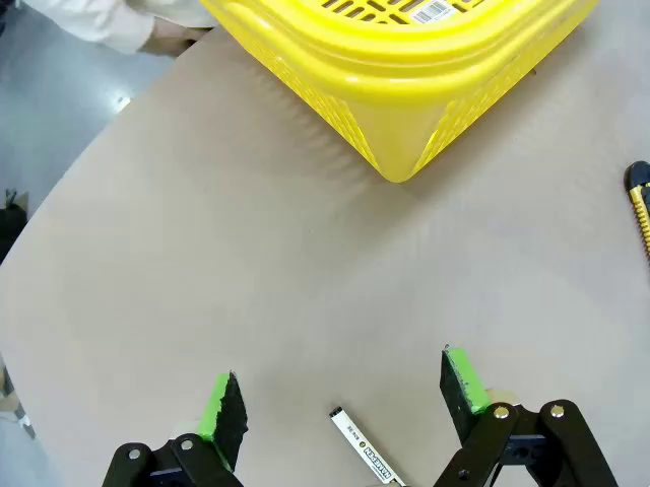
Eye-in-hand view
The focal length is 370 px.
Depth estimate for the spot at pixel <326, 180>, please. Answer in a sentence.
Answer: I'd estimate 26 cm.
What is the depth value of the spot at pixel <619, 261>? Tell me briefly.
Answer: About 21 cm from the camera.
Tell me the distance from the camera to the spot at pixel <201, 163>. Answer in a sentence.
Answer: I'd say 28 cm.
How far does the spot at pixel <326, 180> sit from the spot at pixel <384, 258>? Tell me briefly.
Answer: Close to 7 cm.
